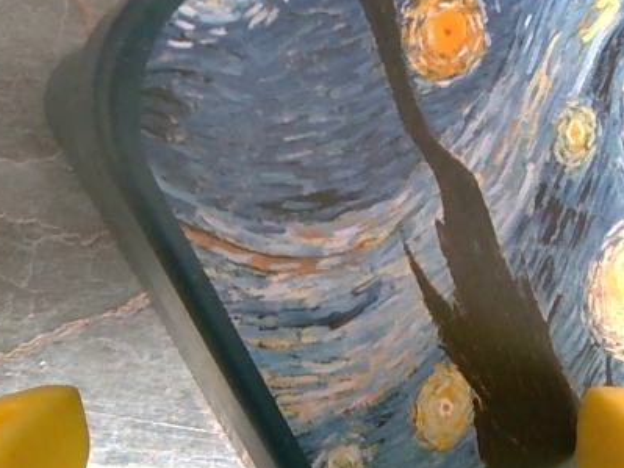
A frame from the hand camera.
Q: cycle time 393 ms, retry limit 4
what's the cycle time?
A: 393 ms
Q: Judging from the image, how far is pixel (244,179) from pixel (527,398)? (Unit: m) A rough figure will do.
A: 0.05
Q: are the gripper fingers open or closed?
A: open, spread apart
Q: Please determine how far apart pixel (0,354) and the box at (454,202) are. (Unit: m) A rough figure will do.
A: 0.10
Q: How long would a straight line from pixel (427,162) to pixel (172,390) be? (Unit: m) A rough figure will do.
A: 0.09
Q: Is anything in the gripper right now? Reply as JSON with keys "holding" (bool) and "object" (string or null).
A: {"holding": false, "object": null}
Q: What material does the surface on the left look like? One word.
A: stone
